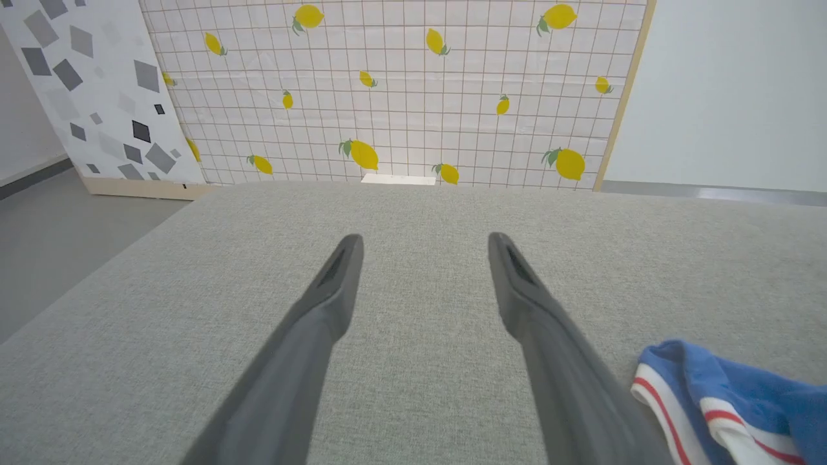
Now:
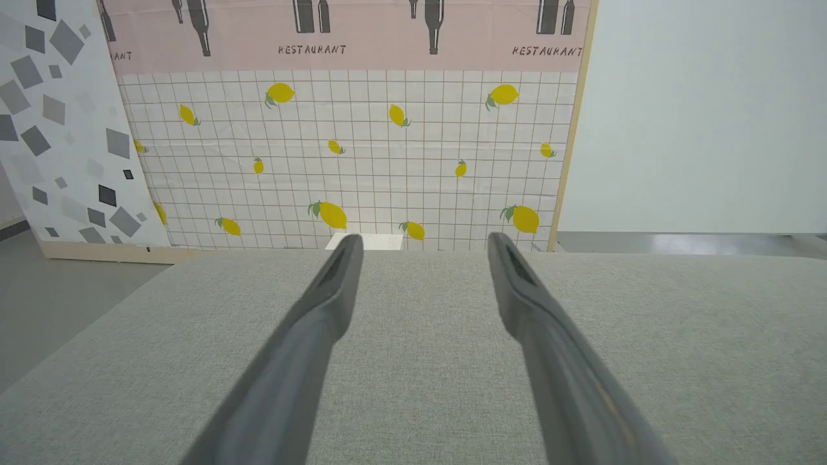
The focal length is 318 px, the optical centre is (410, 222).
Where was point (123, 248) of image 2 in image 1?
[160, 185]
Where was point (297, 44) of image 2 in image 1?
out of view
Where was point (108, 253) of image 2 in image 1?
[147, 190]
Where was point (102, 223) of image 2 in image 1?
[139, 160]
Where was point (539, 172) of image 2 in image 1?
[591, 111]
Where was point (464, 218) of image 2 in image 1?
[503, 161]
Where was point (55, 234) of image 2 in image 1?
[96, 170]
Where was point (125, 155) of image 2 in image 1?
[155, 88]
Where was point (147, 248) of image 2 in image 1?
[183, 185]
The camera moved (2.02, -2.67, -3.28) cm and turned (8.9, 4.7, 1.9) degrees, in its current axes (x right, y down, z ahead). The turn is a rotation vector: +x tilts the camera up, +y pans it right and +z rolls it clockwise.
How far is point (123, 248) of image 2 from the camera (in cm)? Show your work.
In image 1: (160, 185)
Lens distortion: too large to triangulate
Estimated depth ≈ 113.7 cm
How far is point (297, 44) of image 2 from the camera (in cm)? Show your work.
In image 1: out of view, so can't triangulate
Estimated depth ≈ 82.1 cm
